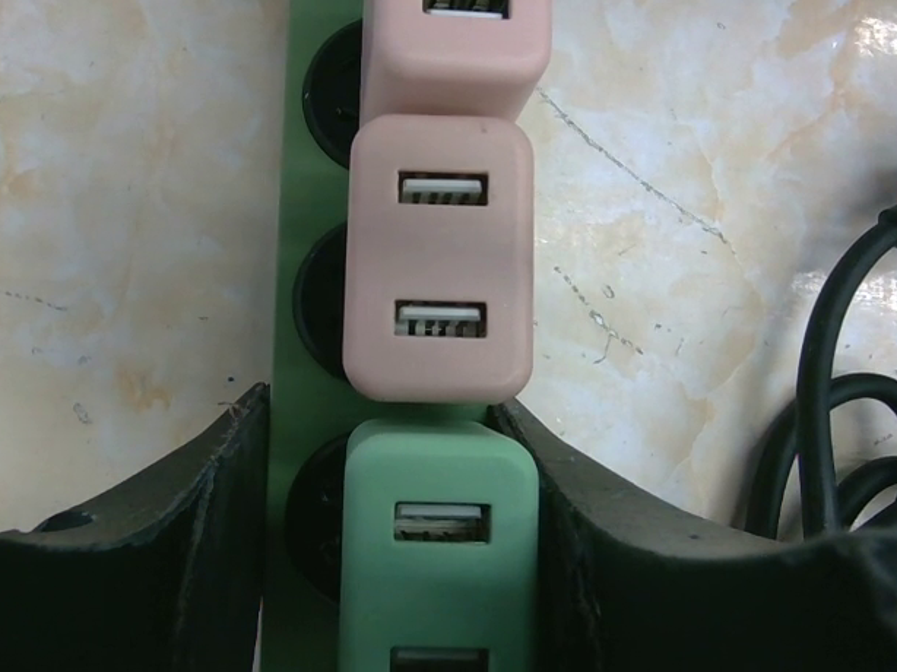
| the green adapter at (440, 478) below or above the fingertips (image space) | below |
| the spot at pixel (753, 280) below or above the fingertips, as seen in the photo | above |
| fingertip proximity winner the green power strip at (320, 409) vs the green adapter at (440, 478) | the green power strip |
